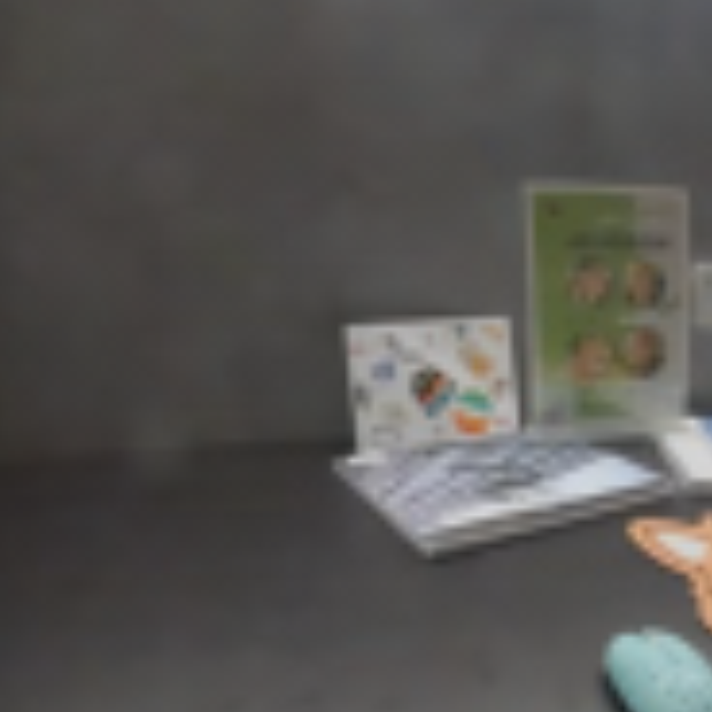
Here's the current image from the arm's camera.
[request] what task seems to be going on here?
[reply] unclear, maybe sorting or picking up items on a table
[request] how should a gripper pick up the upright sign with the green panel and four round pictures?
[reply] grip it gently by its side edges and keep it upright so it doesn't tip over.
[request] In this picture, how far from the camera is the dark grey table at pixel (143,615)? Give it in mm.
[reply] about 466 millimeters
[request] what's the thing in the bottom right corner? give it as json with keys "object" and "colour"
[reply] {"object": "rounded item, partly cut off", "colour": "teal"}
